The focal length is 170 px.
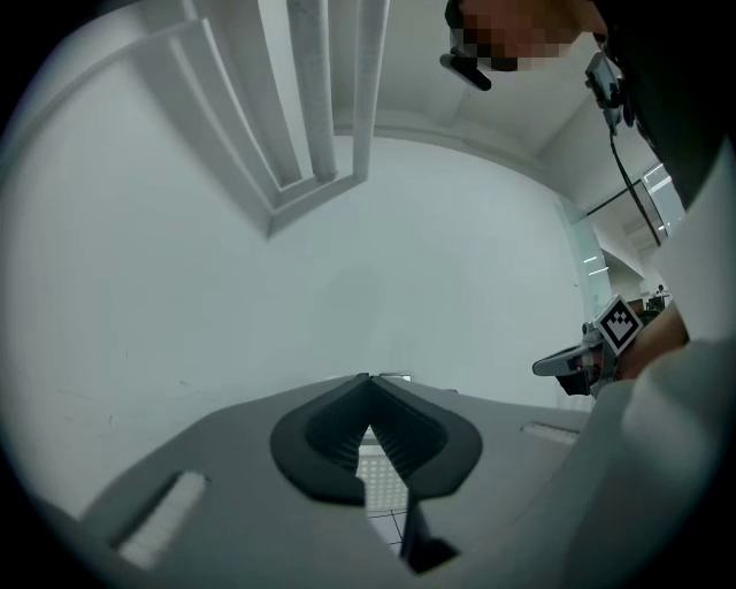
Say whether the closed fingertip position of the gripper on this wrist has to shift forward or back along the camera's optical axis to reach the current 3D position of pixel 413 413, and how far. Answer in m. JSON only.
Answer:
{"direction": "back", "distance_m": 0.043}

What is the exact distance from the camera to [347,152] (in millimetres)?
1045

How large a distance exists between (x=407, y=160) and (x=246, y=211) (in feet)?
3.573

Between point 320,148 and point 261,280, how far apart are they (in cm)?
75.5

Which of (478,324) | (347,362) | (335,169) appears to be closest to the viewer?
(347,362)

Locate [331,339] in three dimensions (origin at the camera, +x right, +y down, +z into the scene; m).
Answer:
(-0.169, 0.222, 0.771)

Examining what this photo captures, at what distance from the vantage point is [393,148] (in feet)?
3.540

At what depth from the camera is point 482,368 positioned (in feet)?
2.535

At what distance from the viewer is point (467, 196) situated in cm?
101.4

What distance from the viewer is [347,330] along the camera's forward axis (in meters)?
0.785

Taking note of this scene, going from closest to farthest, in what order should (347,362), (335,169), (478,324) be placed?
(347,362), (478,324), (335,169)

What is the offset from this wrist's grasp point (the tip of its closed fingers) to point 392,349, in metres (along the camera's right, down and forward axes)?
(0.103, 0.214, 0.668)

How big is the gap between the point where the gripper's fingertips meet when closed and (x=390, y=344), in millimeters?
705

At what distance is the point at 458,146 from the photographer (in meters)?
1.335

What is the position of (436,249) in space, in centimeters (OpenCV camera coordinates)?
(37.2, -23.5, 90.3)

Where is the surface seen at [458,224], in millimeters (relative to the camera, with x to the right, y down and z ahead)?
(544, -407, 949)

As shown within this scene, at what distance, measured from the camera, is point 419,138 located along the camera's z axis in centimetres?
133.9

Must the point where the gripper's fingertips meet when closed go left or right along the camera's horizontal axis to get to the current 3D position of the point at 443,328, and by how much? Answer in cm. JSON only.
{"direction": "right", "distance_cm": 36.2}

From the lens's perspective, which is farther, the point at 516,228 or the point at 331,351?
the point at 516,228

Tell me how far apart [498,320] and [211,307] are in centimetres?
132.4

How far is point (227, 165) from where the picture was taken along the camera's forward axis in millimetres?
460

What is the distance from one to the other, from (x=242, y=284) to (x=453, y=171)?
1.517 meters

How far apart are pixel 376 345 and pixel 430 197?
0.941 metres

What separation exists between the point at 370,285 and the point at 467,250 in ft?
1.991

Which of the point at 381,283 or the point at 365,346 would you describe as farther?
the point at 381,283

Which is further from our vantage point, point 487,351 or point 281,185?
point 281,185

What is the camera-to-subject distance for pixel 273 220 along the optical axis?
2.922 ft
